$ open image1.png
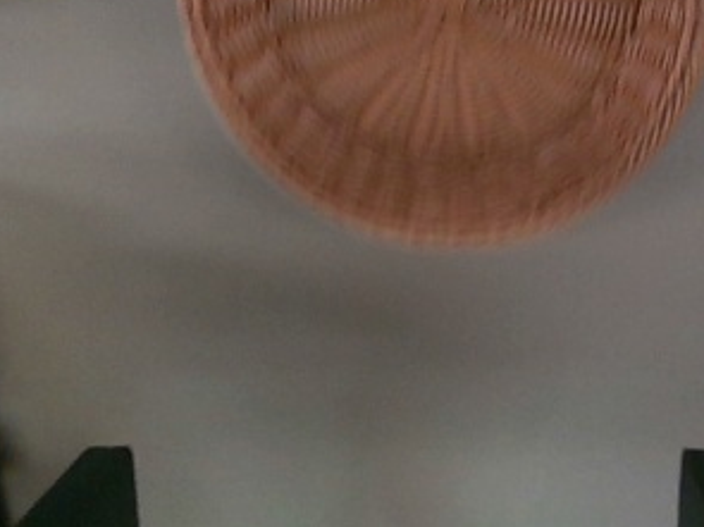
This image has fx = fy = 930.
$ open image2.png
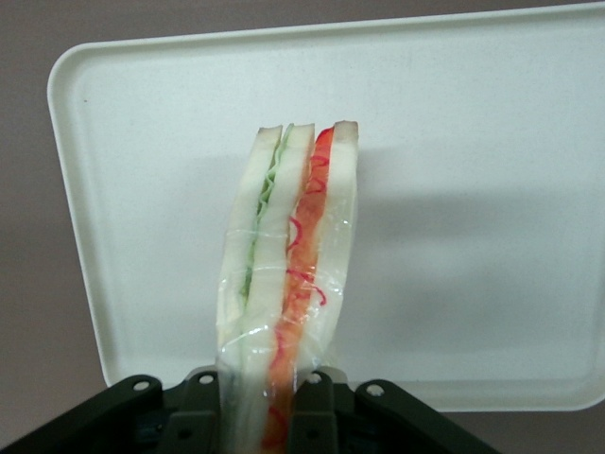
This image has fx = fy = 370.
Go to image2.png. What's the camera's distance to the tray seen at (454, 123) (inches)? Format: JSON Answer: {"estimate_in": 9.1}
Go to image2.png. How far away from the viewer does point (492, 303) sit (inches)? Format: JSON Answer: {"estimate_in": 10.1}
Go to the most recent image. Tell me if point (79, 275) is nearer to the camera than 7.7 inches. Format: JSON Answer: {"estimate": false}
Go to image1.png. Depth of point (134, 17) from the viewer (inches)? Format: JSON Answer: {"estimate_in": 23.0}
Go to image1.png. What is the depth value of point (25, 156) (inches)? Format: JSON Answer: {"estimate_in": 25.3}
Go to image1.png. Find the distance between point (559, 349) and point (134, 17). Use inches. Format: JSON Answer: {"estimate_in": 13.9}
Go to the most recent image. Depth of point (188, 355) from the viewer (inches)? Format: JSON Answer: {"estimate_in": 11.1}
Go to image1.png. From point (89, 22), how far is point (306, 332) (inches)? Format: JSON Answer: {"estimate_in": 9.9}
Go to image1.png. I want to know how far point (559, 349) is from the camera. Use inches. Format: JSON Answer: {"estimate_in": 25.1}
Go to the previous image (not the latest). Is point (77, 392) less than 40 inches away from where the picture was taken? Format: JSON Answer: {"estimate": true}
